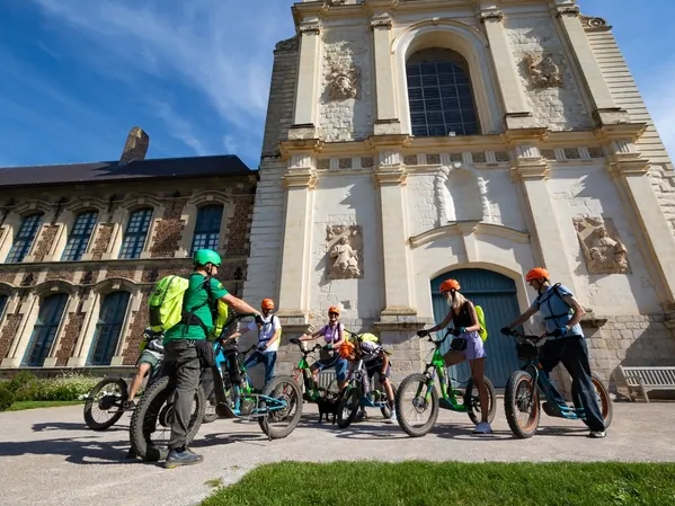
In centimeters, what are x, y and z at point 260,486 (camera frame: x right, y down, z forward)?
(-52, 160, 242)

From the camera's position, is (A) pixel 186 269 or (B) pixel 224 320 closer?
(B) pixel 224 320

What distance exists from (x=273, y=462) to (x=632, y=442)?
152 inches

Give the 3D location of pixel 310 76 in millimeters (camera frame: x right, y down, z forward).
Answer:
(-1018, -6796, 13383)

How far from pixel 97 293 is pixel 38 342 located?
2544 millimetres

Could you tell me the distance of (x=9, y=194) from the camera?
16.0 meters

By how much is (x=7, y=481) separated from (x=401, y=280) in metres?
8.10

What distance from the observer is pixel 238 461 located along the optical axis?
3.19m

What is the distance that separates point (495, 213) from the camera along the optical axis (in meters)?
10.5

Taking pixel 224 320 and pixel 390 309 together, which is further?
pixel 390 309

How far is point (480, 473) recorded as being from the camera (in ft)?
8.57

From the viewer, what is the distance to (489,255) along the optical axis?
32.3ft

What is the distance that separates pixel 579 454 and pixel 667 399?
6942mm

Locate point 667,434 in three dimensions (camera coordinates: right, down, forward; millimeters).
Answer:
(4024, 2209, 4116)

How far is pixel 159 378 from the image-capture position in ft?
10.6

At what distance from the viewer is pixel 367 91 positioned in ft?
43.2

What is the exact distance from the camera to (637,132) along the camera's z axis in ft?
34.8

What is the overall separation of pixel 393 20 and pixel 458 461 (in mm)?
16792

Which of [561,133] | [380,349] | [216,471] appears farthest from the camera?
[561,133]

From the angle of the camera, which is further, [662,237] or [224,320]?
[662,237]

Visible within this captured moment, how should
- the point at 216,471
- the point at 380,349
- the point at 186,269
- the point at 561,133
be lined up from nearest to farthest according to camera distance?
the point at 216,471
the point at 380,349
the point at 561,133
the point at 186,269

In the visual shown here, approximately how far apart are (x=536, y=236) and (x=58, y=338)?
16089 mm

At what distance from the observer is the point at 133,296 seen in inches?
509
